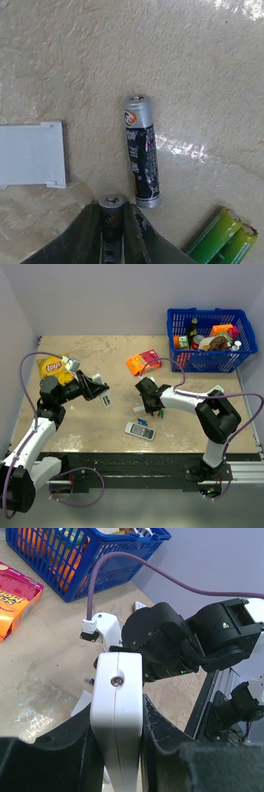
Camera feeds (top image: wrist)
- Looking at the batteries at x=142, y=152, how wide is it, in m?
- 0.010 metres
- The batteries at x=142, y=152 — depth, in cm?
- 13.2 centimetres
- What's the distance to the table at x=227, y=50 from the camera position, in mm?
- 127 millimetres
